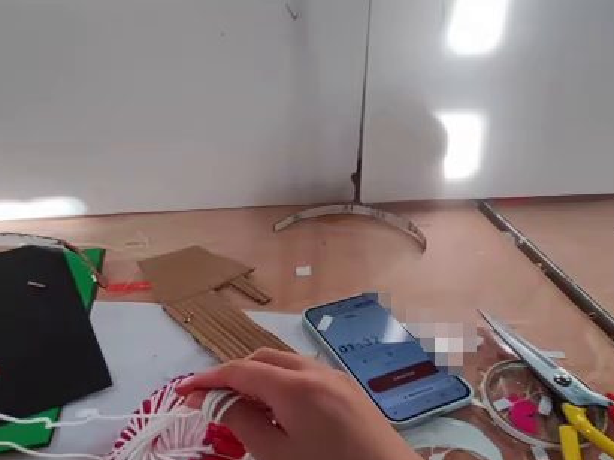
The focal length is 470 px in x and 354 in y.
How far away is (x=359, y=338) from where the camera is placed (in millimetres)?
389

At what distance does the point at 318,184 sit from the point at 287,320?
30.8 centimetres

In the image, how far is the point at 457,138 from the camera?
0.59 metres

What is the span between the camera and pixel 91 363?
14.85 inches

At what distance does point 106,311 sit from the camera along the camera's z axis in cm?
44.7

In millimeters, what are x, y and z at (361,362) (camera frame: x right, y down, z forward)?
(43, 139, 368)

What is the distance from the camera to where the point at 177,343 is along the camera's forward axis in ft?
1.31

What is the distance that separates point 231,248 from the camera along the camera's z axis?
54.8 centimetres

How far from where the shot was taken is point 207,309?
44.3cm

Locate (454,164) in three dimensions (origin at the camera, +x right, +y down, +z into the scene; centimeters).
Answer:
(18.5, -10.8, 60.5)

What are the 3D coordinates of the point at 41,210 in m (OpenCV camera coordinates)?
(-0.347, -0.033, 0.623)

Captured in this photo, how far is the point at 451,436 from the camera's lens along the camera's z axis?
0.32m

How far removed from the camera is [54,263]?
0.53 metres
